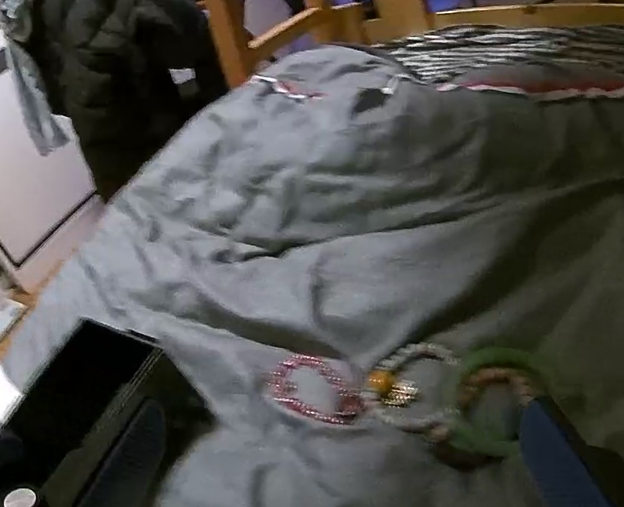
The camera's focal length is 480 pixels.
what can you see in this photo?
a bed with grey bedding, beaded bracelets, a green ring, dark clothing, a wooden bed frame and the gripper

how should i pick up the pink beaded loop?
gently, by pinching the beads without tugging

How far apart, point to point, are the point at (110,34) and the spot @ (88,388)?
approximately 115.3 centimeters

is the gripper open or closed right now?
open

